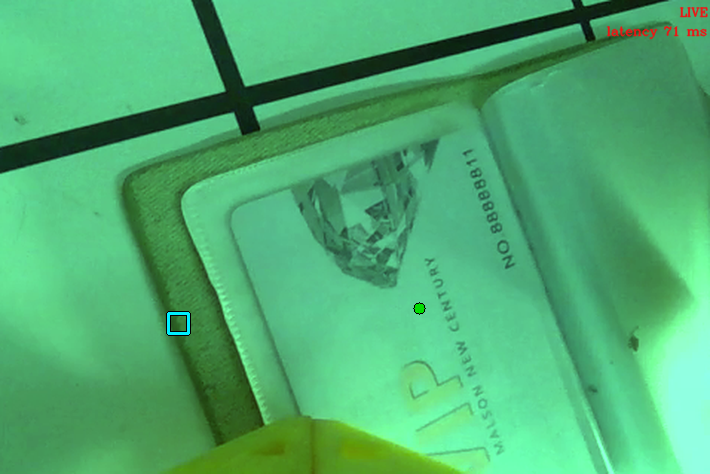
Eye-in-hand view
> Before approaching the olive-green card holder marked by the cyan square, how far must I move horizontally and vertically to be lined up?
20 mm left and 18 mm up.
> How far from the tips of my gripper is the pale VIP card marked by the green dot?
Approx. 32 mm.
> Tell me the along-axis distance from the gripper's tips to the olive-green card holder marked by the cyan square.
Approx. 9 mm.
